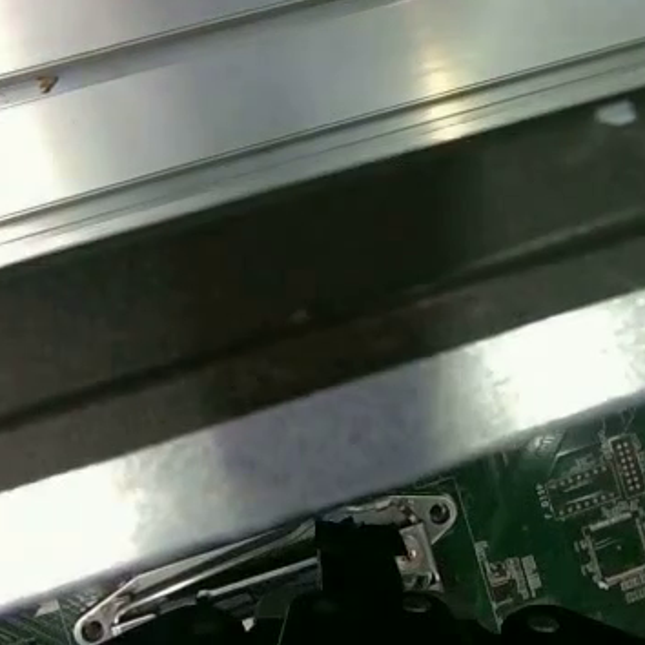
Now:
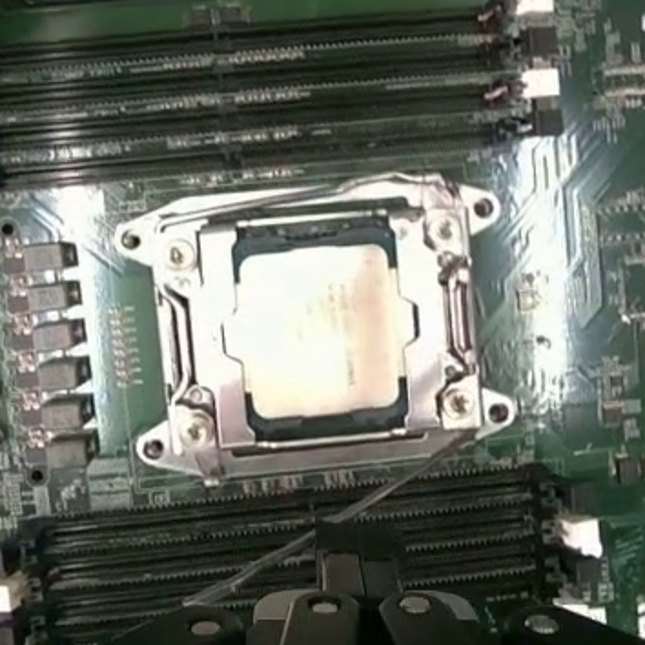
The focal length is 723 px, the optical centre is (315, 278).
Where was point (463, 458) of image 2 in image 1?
out of view
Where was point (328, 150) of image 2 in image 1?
hidden
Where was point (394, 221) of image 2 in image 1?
hidden
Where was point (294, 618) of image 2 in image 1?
on the gripper
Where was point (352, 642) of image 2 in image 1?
on the gripper
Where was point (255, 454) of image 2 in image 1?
out of view
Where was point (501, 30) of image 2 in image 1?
hidden
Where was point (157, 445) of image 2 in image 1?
out of view
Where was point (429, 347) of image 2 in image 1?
out of view
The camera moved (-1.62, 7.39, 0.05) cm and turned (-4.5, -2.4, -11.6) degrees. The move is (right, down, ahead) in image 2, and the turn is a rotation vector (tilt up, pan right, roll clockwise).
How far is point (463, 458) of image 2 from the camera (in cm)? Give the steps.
Match in image 1: out of view, so can't triangulate
Estimated depth ~ 20.2 cm
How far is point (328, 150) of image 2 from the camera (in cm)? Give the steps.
Match in image 1: hidden, so can't triangulate
Estimated depth ~ 19.4 cm
